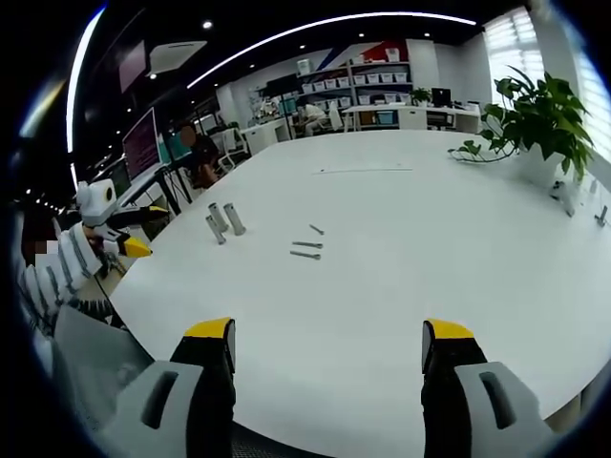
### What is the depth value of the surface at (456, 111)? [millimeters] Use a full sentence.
The surface at (456, 111) is at a depth of 2082 mm.

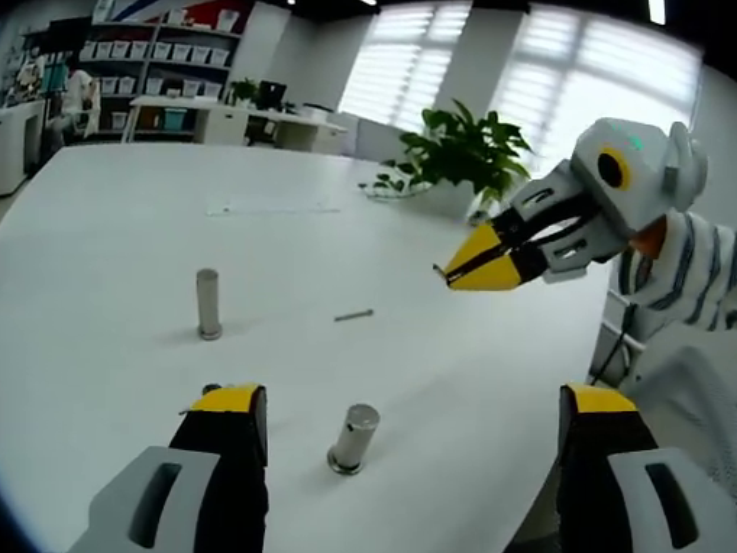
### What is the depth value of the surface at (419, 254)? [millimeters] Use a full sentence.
The surface at (419, 254) is at a depth of 576 mm.

